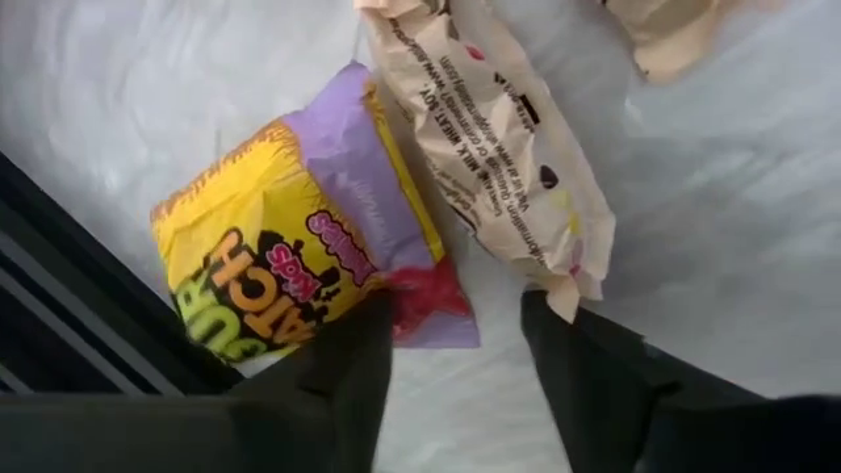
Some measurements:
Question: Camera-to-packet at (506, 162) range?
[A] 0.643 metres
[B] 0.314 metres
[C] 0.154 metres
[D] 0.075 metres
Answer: D

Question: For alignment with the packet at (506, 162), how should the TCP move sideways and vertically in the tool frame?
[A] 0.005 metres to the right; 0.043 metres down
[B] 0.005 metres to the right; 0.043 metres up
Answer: B

